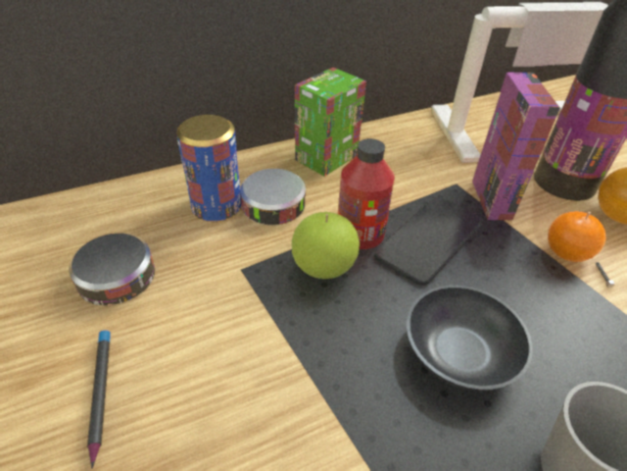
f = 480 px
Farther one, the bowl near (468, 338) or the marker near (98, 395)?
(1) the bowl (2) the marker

(1) the bowl

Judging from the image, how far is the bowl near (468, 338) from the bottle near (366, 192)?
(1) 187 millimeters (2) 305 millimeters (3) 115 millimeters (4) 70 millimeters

(1) 187 millimeters

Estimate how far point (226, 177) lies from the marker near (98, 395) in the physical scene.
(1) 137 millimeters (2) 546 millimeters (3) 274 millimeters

(3) 274 millimeters

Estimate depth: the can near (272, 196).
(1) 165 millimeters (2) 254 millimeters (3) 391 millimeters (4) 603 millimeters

(4) 603 millimeters

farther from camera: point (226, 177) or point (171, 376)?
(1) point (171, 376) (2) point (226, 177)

(2) point (226, 177)

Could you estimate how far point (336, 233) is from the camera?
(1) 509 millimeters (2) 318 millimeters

(1) 509 millimeters

